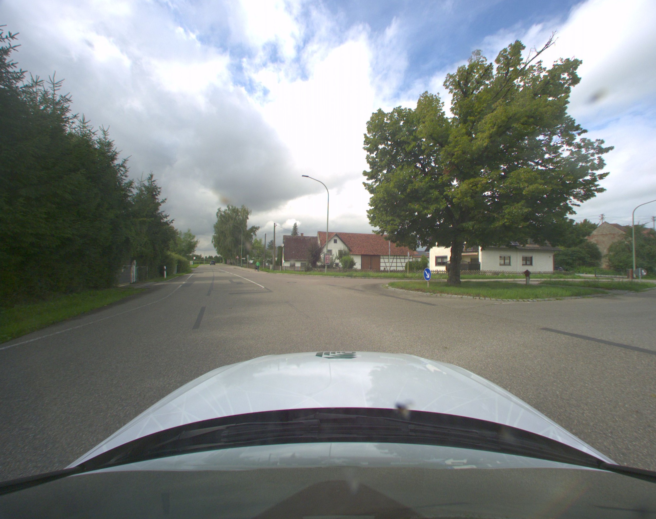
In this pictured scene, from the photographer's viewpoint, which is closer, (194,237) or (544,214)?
(544,214)

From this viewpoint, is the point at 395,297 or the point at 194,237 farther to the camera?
the point at 194,237

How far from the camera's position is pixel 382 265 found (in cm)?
5236

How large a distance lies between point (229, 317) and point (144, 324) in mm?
1939

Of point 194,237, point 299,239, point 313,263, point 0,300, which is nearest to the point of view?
point 0,300

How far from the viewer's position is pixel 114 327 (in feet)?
19.1

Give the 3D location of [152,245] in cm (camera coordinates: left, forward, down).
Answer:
(1513, 2059, -100)

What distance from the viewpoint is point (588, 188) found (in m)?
10.3

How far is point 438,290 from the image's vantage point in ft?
35.5

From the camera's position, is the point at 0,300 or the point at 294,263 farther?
the point at 294,263

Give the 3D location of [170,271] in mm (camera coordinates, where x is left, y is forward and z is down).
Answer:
(17176, 26086, 1371)

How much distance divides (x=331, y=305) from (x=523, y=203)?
9174mm

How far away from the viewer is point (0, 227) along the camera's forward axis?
20.2ft

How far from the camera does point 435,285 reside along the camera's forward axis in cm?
1345

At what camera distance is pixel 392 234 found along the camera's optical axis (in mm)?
15051

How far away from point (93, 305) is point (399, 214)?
1272 cm

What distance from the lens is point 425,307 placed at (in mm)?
7758

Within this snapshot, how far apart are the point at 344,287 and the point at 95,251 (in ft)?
38.8

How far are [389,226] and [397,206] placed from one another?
7.16 ft

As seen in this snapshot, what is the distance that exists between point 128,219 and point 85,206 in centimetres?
637

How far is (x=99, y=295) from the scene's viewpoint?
11537 millimetres

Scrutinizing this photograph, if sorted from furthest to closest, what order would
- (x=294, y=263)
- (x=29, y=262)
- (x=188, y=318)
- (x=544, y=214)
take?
(x=294, y=263), (x=544, y=214), (x=29, y=262), (x=188, y=318)

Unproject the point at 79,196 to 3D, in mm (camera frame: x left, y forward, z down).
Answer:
(9846, 9550, -2374)
